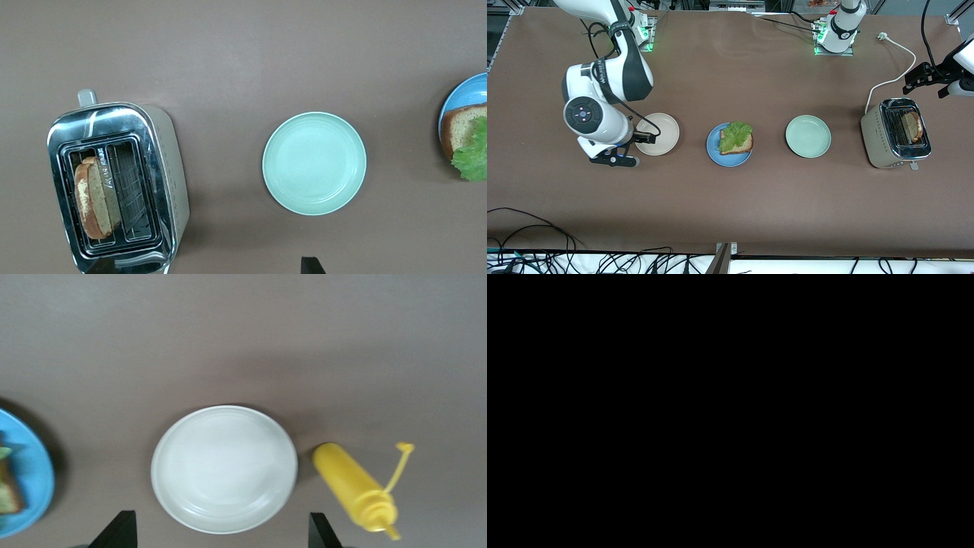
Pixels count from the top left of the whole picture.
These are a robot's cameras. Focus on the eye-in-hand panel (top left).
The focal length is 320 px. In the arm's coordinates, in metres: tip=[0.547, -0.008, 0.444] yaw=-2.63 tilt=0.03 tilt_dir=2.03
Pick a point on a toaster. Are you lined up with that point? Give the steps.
Toaster: at (157, 183)
Spot straight below the gripper: (224, 150)
Offset right in the image ≈ -0.090 m
Offset up in the image ≈ -0.019 m
Image right, in the arm's axes = (cos(yaw), sin(yaw)) = (cos(-2.63), sin(-2.63)) = (-0.872, -0.490)
Image up, in the arm's axes = (-sin(yaw), cos(yaw)) = (0.490, -0.872)
Move = offset right * image right + offset up * image up = -0.090 * (-0.872, -0.490) + (-0.019) * (0.490, -0.872) = (0.069, 0.061) m
Target = tip + move = (0.547, -0.008) + (0.069, 0.061) = (0.616, 0.053) m
Distance to move = sqrt(0.069^2 + 0.061^2) = 0.092 m
Lined up (within 0.02 m)? 0.092 >= 0.02, so no
